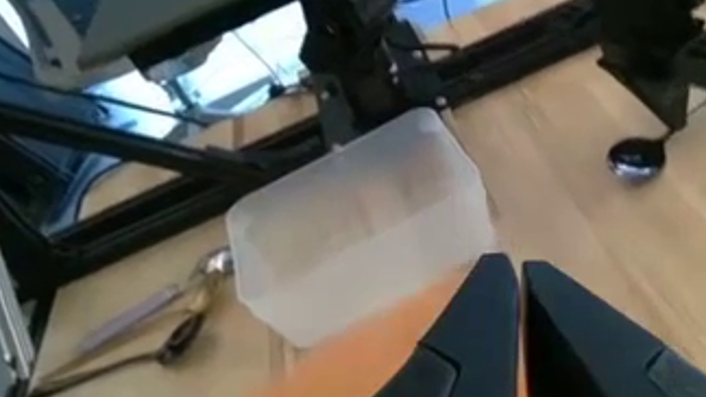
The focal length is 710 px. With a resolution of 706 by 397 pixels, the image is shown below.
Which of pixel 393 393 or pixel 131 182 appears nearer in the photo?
pixel 393 393

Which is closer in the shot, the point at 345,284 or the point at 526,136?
the point at 345,284

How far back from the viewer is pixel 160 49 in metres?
1.048

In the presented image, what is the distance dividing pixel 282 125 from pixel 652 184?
428mm

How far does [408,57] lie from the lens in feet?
2.217

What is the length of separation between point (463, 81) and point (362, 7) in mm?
143

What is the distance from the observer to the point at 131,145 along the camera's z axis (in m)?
0.662

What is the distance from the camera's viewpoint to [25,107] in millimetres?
637

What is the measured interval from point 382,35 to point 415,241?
0.790 ft

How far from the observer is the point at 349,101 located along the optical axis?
67.0 cm

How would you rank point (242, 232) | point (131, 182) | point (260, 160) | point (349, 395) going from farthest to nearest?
point (131, 182) → point (260, 160) → point (242, 232) → point (349, 395)

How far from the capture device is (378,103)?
0.656 meters

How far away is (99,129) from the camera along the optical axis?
656 mm

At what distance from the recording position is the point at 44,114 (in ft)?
2.104

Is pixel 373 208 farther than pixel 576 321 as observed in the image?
Yes

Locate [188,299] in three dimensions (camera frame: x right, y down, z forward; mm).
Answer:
(-136, 85, 633)

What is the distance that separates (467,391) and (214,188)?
26.90 inches

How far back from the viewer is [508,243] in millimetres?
517

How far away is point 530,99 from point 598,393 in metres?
0.603

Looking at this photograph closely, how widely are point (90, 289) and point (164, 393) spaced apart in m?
0.195

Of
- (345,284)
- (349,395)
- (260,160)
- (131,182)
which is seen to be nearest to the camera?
(349,395)

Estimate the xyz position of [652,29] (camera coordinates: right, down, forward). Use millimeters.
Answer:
(203, -115, 449)

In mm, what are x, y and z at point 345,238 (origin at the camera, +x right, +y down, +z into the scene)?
(-4, 33, 602)
